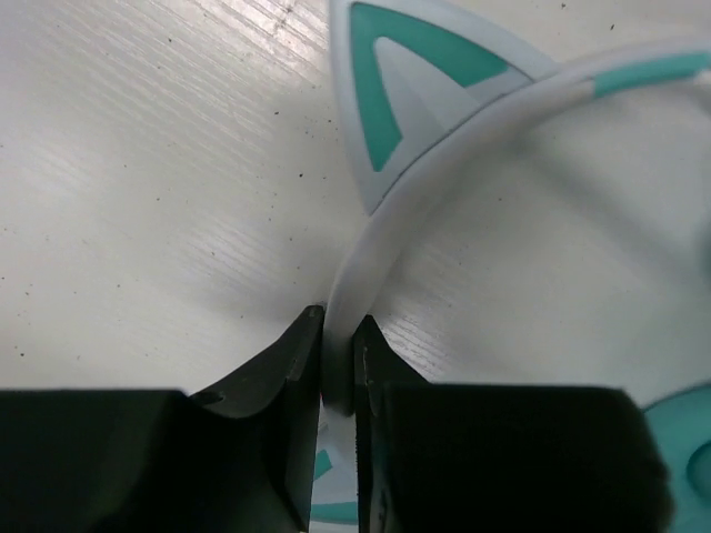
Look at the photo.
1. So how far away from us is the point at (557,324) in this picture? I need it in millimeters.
155 mm from the camera.
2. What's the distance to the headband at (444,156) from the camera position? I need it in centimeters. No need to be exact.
Close to 11 cm.
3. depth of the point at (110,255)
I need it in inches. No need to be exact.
6 in from the camera.
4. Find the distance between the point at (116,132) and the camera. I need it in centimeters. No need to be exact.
The point at (116,132) sits about 13 cm away.
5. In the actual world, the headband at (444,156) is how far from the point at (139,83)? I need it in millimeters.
Close to 87 mm.
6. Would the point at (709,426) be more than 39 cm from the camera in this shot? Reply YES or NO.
NO.
